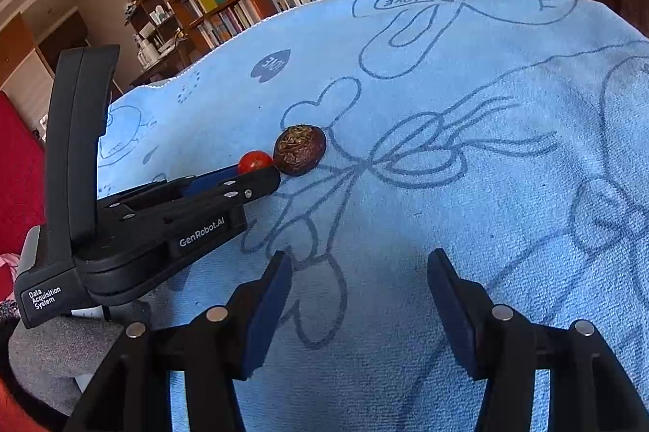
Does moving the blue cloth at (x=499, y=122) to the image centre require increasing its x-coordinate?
no
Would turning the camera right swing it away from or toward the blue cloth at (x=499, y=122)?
toward
